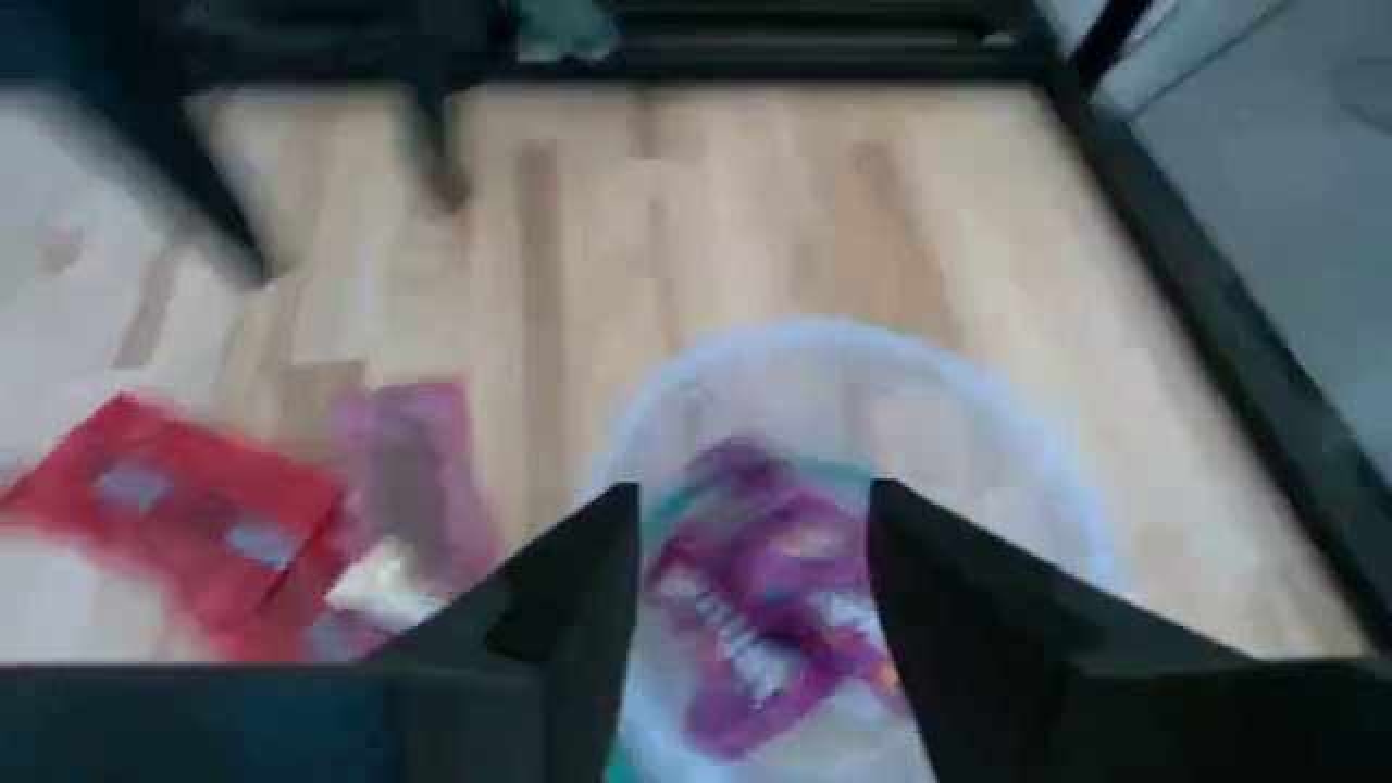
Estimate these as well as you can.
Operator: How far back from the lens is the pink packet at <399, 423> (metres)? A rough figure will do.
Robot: 0.29 m
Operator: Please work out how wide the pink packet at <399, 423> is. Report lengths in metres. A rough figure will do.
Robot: 0.04 m
